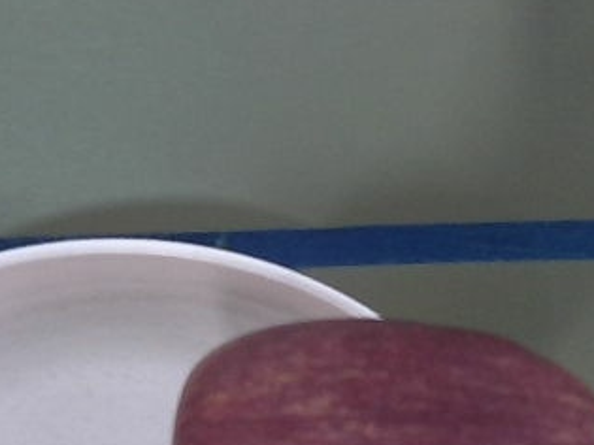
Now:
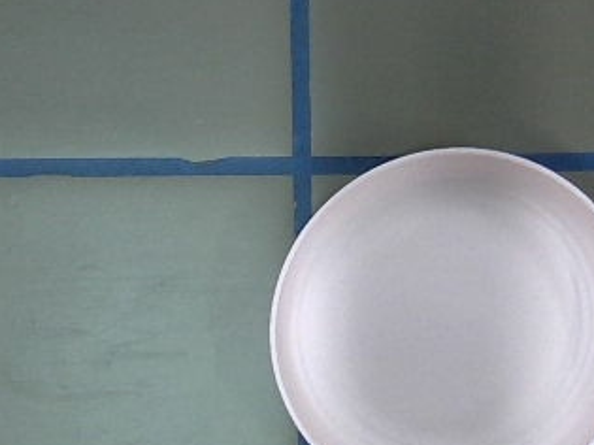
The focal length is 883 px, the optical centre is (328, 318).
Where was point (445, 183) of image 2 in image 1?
[103, 305]
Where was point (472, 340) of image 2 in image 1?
out of view
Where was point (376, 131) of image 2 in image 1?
out of view
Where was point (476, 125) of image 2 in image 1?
[174, 166]
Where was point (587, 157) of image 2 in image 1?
[429, 233]
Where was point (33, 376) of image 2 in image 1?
out of view
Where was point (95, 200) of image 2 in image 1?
out of view
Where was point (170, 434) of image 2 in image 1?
out of view
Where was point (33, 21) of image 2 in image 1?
out of view
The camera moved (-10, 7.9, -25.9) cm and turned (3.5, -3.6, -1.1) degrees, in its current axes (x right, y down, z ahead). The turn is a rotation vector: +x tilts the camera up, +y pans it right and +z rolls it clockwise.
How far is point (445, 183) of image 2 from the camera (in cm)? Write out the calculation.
In image 1: (103, 305)
Lens distortion: small
Corrected for the turn = (103, 305) rotated by (-3.5, 3.6, 1.1) degrees = (161, 355)
Disparity in x = 161 − 445 = -284 px
Pixels from centre = 161 − 328 = -167 px
Depth = (focal length × move right − pixels from centre × move ahead) / disparity = (883 × (-10) − (-167) × (-25.9)) / (-284) = (-8830 − 4325.3) / (-284) = -13155.3 / (-284) = 46.3 cm
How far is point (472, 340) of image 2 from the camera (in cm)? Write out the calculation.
In image 1: out of view, so can't triangulate
Depth by eye ≈ 48.9 cm
